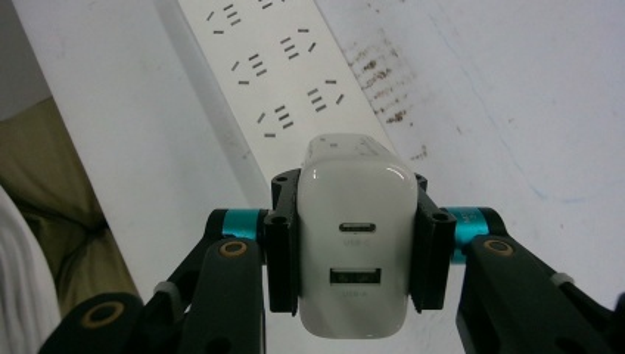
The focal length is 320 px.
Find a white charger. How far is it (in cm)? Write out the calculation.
Pixel: (357, 186)
Edge pixels: (301, 236), (411, 236)
Size in the image = 411 - 301 = 110 px
True size ≈ 2.9 cm
Distance = focal length * true size / size in the image = 320 * 2.9 / 110 = 8.4 cm
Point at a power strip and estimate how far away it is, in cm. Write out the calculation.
Pixel: (289, 86)
Edge pixels: (228, 104), (338, 49)
Size in the image = sqrt((338 - 228)^2 + (104 - 49)^2) = 123 px
True size ≈ 8.5 cm
Distance = focal length * true size / size in the image = 320 * 8.5 / 123 = 22.1 cm
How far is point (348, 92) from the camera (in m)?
0.218
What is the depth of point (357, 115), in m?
0.216
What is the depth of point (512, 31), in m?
0.243
